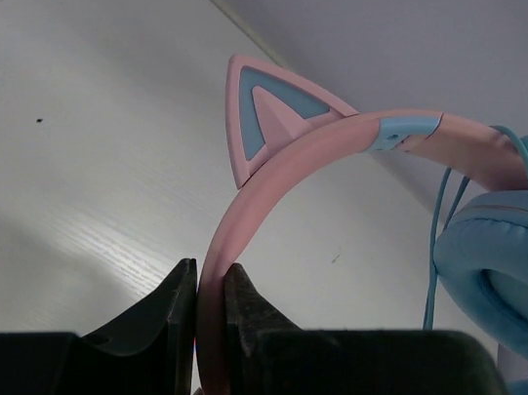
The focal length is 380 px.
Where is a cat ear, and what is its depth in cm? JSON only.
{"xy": [275, 105], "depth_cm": 14.0}
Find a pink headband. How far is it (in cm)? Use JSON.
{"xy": [302, 144], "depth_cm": 13.5}
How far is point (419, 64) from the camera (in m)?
0.447
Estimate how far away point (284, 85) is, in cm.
14.2
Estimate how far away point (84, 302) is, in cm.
31.9
